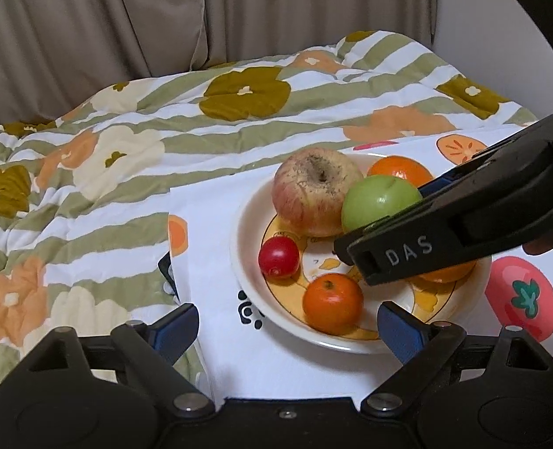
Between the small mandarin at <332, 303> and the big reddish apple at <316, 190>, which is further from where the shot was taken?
The big reddish apple
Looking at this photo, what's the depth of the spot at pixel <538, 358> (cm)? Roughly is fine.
7 centimeters
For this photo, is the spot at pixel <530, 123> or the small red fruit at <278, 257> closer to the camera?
The small red fruit at <278, 257>
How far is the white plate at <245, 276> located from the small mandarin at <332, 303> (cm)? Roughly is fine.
6 centimeters
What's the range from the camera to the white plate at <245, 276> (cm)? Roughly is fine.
22 centimeters
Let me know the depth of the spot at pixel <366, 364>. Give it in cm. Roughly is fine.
19 centimeters
